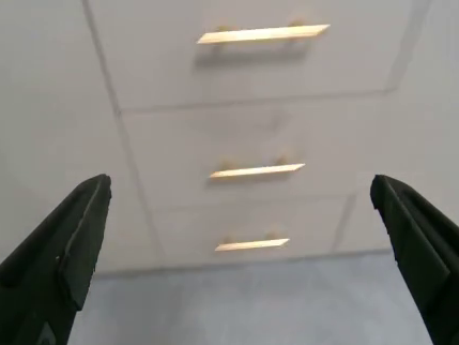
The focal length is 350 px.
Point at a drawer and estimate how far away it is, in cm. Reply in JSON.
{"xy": [170, 71], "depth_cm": 48.2}
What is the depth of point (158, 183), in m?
0.650
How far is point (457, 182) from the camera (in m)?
0.734
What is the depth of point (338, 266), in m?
0.914
